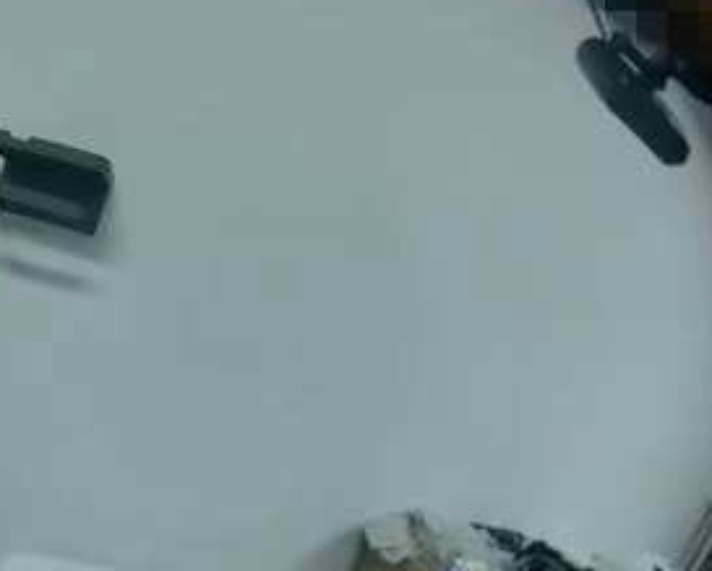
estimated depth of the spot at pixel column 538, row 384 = 101.2 cm.
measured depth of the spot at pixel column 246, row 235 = 65.5 cm.
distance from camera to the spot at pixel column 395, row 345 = 79.7 cm.
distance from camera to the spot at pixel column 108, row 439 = 52.8 cm.
